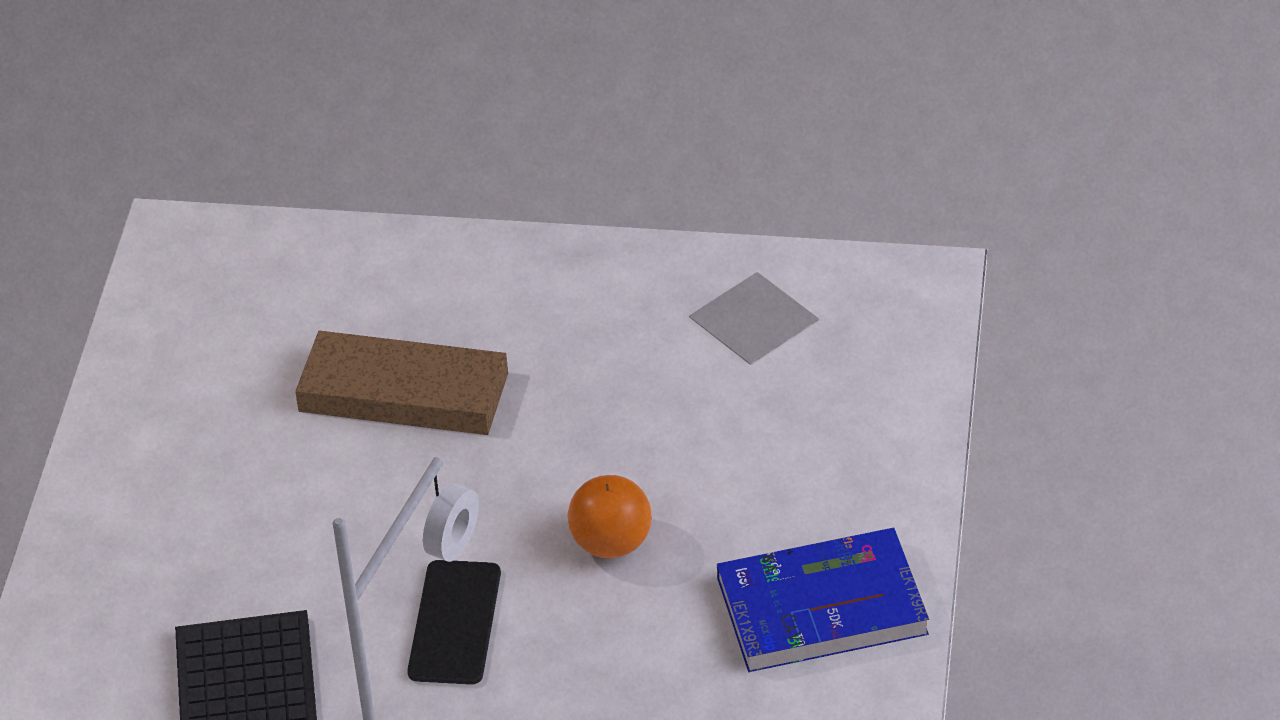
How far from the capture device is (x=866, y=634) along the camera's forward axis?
348.8cm

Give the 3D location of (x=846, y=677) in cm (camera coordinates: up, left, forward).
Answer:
(-30.6, -19.9, 347.5)

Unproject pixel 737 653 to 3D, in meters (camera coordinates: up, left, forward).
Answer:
(-0.285, -0.095, 3.502)

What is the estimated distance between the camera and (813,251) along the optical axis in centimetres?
389.2

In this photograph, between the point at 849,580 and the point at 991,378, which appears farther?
the point at 991,378

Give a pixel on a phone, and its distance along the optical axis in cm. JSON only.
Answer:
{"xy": [454, 622], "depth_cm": 353.5}

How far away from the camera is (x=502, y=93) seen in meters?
5.492

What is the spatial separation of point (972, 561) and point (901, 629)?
130.9 cm

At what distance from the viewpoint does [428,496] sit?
366.5 cm

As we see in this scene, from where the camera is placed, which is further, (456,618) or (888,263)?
(888,263)

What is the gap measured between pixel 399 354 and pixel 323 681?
1.367 ft

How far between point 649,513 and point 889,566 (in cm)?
24.3

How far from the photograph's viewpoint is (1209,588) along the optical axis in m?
4.740

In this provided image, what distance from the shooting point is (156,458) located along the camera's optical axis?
3.719 m

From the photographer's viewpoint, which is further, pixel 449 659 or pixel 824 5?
pixel 824 5

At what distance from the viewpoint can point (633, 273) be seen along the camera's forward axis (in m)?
3.880

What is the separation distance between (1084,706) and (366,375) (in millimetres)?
1288

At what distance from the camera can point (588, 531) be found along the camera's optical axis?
11.644 ft
